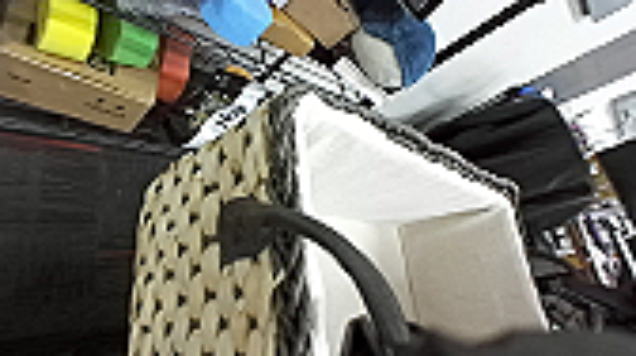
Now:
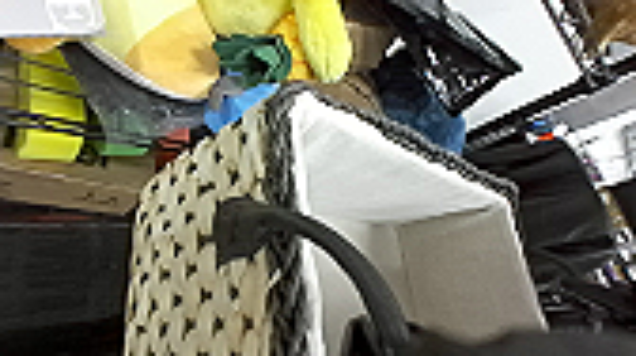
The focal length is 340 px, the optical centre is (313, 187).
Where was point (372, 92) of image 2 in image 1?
[352, 9]
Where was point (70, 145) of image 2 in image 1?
[82, 41]
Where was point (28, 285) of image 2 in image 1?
[41, 197]
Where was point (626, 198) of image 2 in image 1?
[612, 164]
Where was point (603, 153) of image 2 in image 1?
[594, 127]
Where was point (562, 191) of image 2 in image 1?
[544, 143]
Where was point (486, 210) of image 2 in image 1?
moved
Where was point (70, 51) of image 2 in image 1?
out of view
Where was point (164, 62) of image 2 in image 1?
out of view
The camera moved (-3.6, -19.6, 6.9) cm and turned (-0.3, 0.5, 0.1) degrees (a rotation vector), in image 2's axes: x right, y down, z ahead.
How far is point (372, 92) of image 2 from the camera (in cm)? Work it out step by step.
In image 1: (352, 9)
Lens distortion: small
Without the rotation = (352, 9) rotated by (0.3, -0.5, -0.1) degrees = (349, 7)
Shift in y = 7 − 92 = -85 px
Pixels from centre = 7 − 187 = -180 px
Depth = (focal length × move down − pixels from centre × move ahead) ÷ shift = (340 × (-19.6) − (-180) × 6.9) ÷ (-85) = (-6664 − (-1242)) ÷ (-85) = -5422 ÷ (-85) = 63.8 cm
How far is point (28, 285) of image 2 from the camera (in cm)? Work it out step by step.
In image 1: (41, 197)
Lens distortion: small
Without the rotation = (41, 197) rotated by (0.3, -0.5, -0.1) degrees = (36, 196)
Shift in y = 196 − 285 = -89 px
Pixels from centre = 196 − 187 = 9 px
Depth = (focal length × move down − pixels from centre × move ahead) ÷ shift = (340 × (-19.6) − 9 × 6.9) ÷ (-89) = (-6664 − 62.1) ÷ (-89) = -6726.1 ÷ (-89) = 75.6 cm
